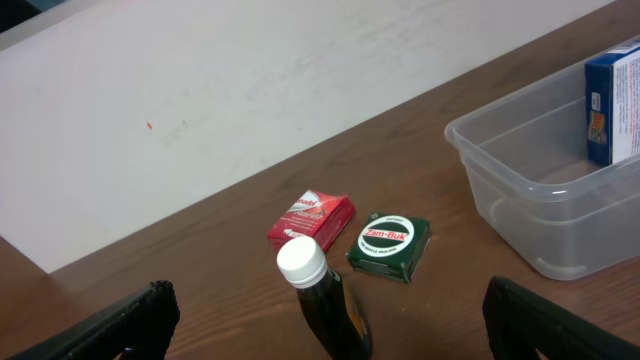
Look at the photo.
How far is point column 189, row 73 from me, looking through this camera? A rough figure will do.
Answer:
0.56 m.
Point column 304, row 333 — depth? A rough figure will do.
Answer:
0.30 m.
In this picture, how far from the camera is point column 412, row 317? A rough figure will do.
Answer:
0.27 m.
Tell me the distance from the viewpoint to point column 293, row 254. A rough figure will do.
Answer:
0.22 m.
